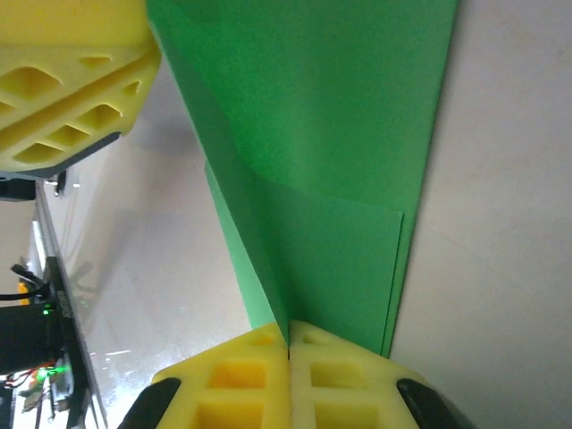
The camera sees the surface at (73, 348) at a depth of 31.1cm.
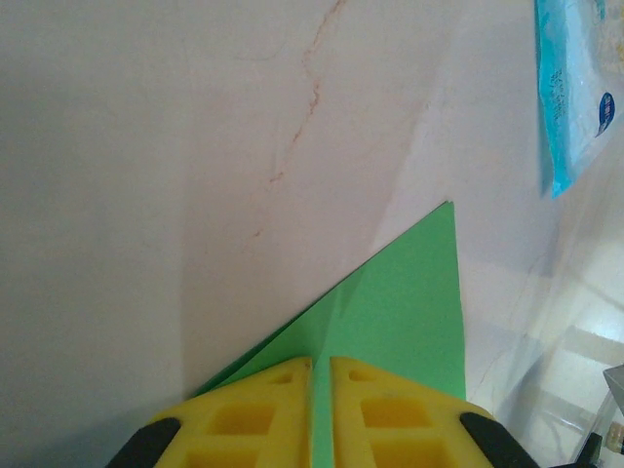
The camera sees the surface at (495, 341) at a depth of 17.8cm.
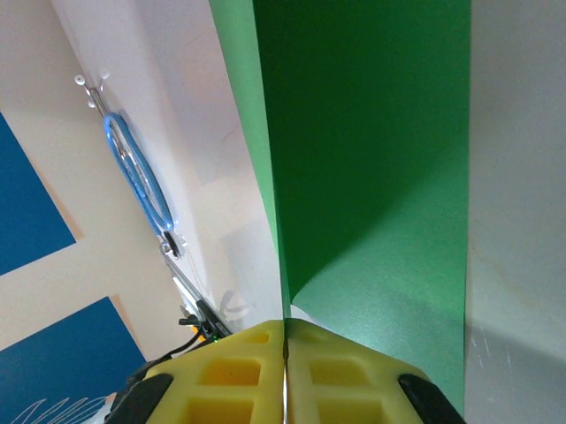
The camera sees the surface at (167, 49) at a depth of 19.3cm.
